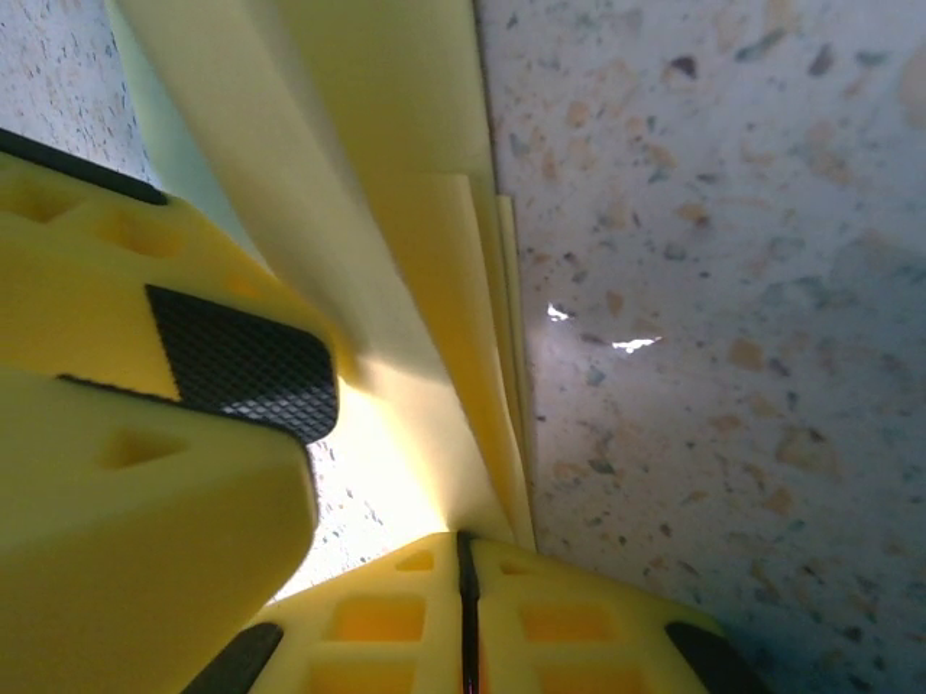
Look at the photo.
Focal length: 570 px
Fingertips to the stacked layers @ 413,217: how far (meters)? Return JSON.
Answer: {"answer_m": 0.056}
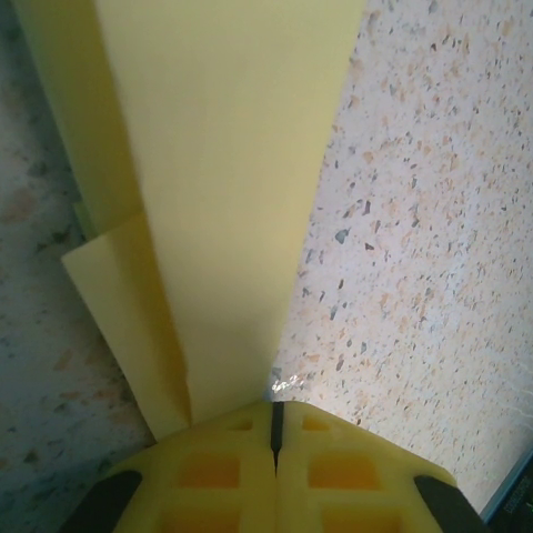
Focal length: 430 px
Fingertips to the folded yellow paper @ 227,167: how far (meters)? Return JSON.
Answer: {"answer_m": 0.058}
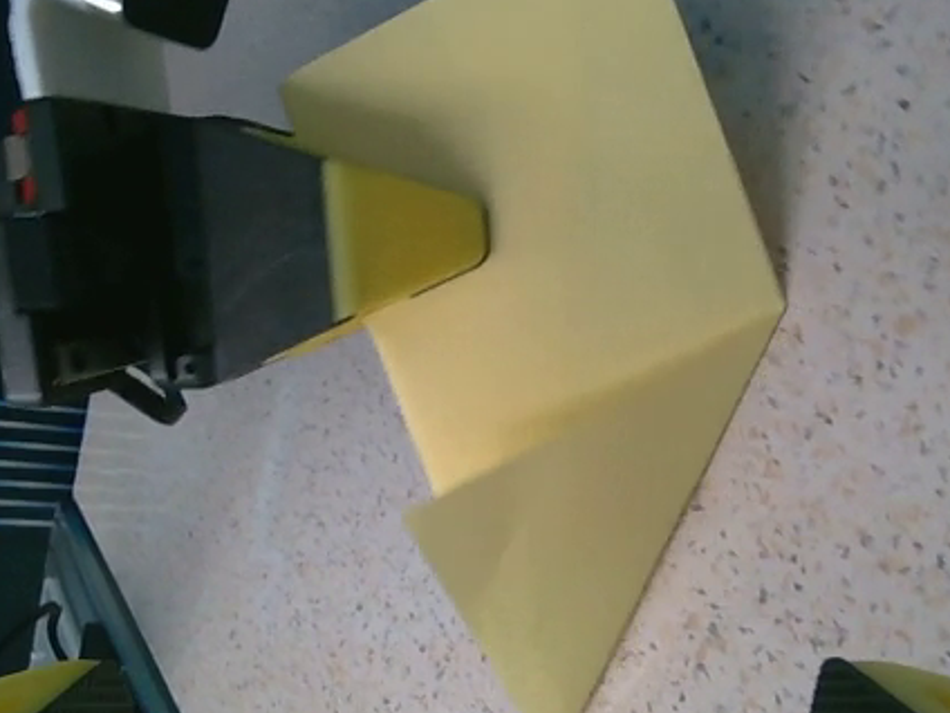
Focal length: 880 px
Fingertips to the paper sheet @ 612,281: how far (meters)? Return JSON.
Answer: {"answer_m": 0.125}
